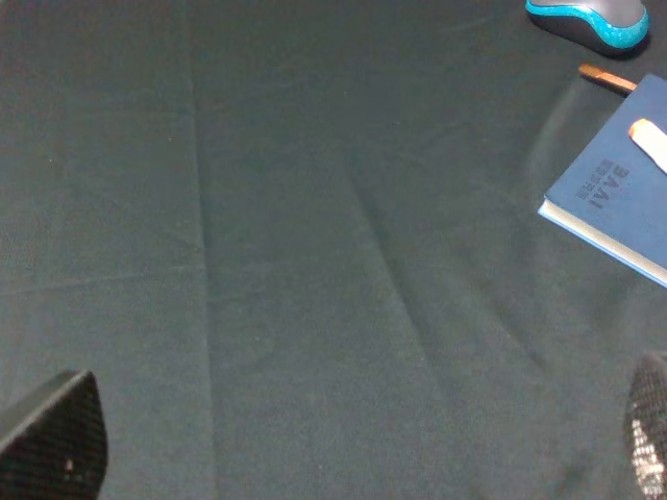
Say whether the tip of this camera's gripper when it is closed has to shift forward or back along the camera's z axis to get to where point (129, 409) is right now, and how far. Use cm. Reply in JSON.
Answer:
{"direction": "back", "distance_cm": 2.2}

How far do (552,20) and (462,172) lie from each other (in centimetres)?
17.6

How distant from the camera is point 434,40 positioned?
553 mm

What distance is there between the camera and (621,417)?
0.097m

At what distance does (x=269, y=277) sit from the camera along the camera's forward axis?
16.41 inches

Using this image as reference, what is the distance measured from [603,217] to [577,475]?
338mm

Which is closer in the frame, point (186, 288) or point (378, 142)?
point (186, 288)

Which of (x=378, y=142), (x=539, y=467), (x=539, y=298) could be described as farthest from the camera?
(x=378, y=142)

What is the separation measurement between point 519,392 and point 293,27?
0.377 meters

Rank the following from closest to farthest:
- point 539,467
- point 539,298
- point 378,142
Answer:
1. point 539,467
2. point 539,298
3. point 378,142

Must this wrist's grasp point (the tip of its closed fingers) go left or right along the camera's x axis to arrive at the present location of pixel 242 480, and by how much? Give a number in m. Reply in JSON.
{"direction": "left", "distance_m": 0.055}

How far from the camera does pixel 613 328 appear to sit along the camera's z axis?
15.28 inches

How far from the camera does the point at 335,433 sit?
355 mm

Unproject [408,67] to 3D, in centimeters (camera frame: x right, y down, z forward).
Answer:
(5.8, -15.6, 53.4)

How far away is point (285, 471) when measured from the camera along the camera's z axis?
1.130ft

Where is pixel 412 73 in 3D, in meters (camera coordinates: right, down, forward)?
(0.061, -0.150, 0.529)

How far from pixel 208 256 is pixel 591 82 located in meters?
0.334

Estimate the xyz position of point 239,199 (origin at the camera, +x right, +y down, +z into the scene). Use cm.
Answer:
(-7.2, -3.9, 45.6)

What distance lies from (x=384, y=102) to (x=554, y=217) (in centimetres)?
16.7

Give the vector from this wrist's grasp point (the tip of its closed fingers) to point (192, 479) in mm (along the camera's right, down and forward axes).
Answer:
(-83, 92, 220)

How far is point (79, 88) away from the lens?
0.530 meters

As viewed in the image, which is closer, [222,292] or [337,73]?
[222,292]

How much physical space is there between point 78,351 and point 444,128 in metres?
0.305

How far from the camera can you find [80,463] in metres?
0.088

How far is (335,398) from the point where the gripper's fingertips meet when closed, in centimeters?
25.0

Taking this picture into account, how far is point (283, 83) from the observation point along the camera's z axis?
526 mm

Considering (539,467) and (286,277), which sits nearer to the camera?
(539,467)
